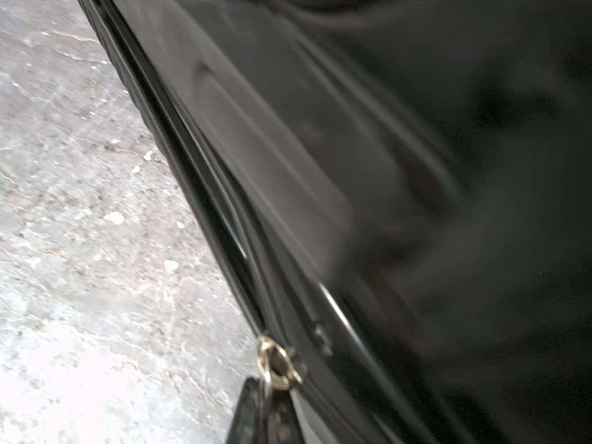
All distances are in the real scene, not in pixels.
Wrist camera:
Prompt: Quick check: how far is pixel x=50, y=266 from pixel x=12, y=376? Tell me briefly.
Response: About 6.0 cm apart.

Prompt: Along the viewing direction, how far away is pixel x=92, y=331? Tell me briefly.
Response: 18.8 cm or so.

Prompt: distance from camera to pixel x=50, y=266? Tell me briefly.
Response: Roughly 19.7 cm.

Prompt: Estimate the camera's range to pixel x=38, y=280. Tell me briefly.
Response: About 19.3 cm.

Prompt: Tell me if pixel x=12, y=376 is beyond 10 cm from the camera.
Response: yep

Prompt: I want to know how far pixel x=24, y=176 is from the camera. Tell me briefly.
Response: Depth: 21.5 cm.

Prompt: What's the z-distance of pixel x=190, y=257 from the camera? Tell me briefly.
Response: Maybe 21.5 cm.

